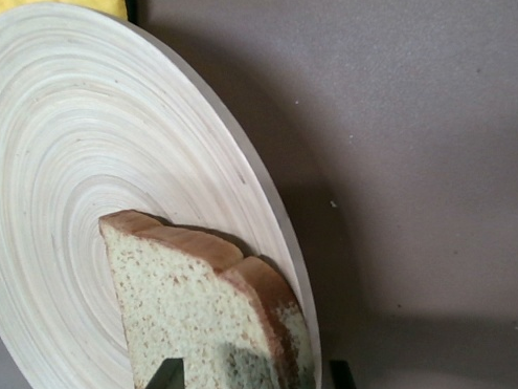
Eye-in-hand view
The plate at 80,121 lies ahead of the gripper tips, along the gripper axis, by 8 centimetres.
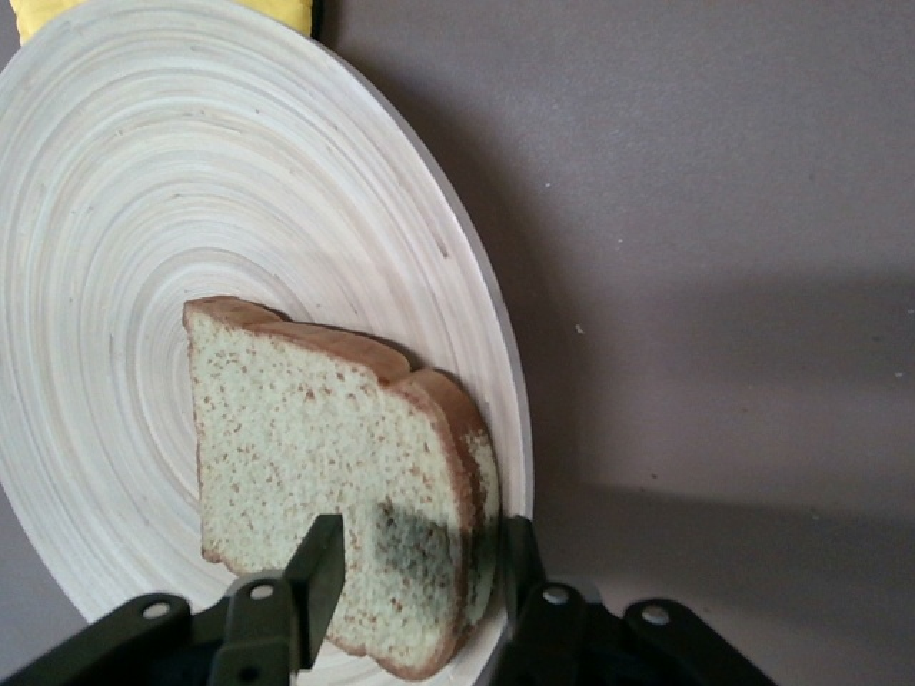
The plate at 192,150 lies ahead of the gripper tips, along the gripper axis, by 7 centimetres.
